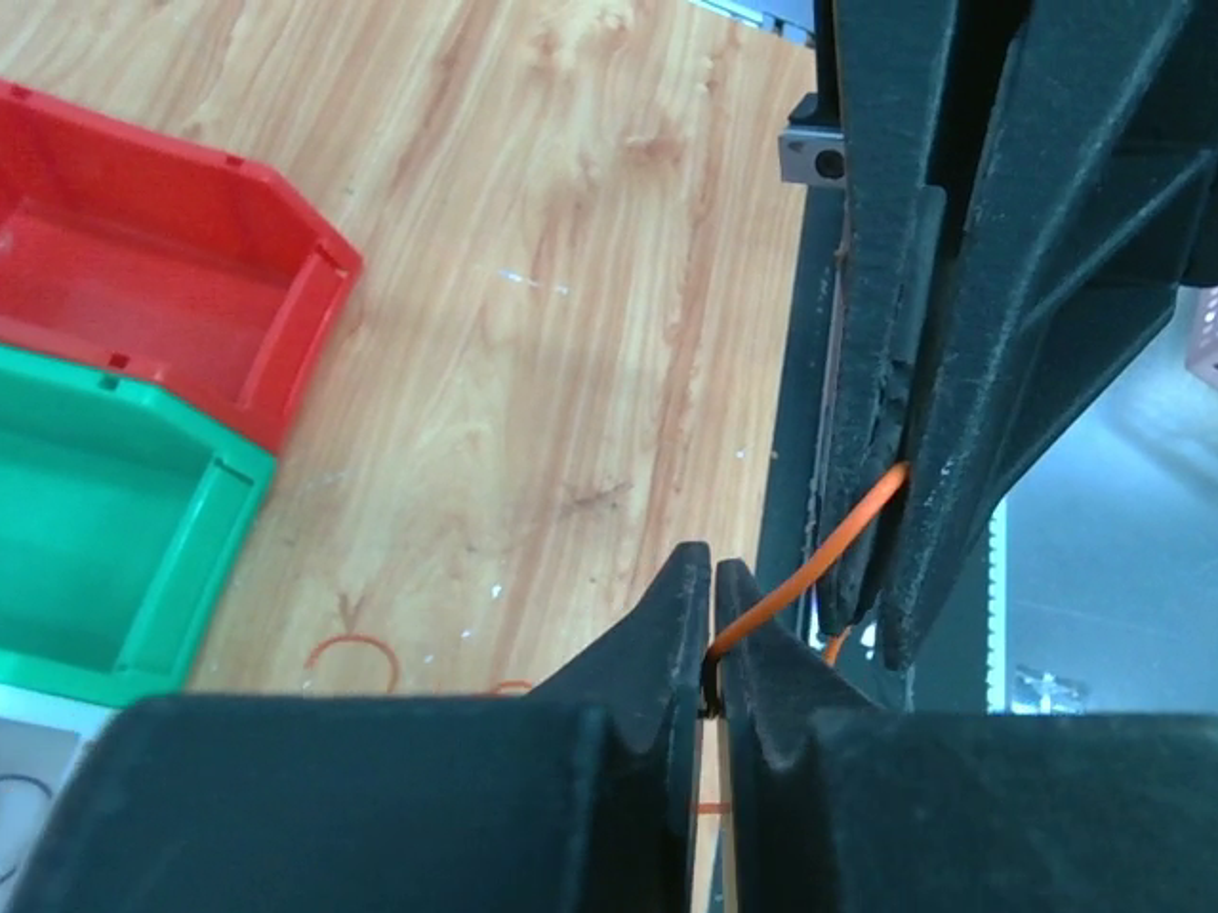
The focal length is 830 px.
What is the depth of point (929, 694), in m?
0.479
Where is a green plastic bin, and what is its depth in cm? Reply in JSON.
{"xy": [79, 494], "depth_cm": 37.8}
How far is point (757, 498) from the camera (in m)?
0.494
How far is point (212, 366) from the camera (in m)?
0.418
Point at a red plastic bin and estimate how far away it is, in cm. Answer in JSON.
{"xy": [101, 246], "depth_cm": 42.2}
